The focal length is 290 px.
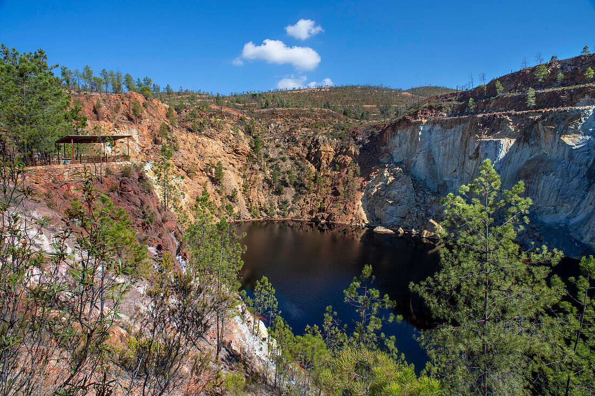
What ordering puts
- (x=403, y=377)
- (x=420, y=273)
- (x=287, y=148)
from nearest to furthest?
(x=403, y=377)
(x=420, y=273)
(x=287, y=148)

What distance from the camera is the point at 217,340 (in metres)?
15.5

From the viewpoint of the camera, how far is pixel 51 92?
63.6 ft

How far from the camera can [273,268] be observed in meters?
29.9

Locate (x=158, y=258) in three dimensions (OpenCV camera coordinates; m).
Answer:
(-7.97, 3.48, 16.56)

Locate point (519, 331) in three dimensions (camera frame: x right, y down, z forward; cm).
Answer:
(622, 375, 809)

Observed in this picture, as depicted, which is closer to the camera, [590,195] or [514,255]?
[514,255]

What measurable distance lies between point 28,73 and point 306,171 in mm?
44642

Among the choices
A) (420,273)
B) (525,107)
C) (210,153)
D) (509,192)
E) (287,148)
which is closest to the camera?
(509,192)

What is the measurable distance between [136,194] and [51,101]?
833 centimetres

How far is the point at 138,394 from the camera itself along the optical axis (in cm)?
738

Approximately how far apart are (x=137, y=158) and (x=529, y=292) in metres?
40.7

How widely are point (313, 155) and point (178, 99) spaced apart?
35624mm

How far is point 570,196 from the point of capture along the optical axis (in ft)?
111

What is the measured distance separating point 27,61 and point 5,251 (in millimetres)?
21795

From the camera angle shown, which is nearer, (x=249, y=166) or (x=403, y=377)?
(x=403, y=377)

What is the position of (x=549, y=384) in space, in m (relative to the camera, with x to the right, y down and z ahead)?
(7.60, 5.62, 8.69)

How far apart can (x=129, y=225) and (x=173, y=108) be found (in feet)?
140

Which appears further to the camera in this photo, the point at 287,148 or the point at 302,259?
the point at 287,148

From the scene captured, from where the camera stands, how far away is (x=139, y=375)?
7199 millimetres

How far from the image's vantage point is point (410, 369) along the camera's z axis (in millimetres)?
7078

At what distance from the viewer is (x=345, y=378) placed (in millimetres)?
9477

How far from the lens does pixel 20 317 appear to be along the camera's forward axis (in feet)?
12.8
